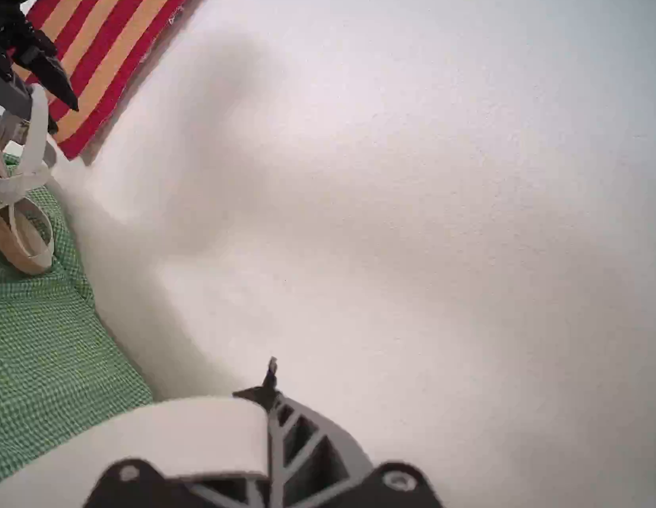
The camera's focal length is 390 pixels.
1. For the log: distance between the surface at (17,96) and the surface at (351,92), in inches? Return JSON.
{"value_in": 13}
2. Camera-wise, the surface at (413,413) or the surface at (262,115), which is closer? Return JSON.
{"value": "surface at (413,413)"}
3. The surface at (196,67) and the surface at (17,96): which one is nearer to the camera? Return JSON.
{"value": "surface at (17,96)"}
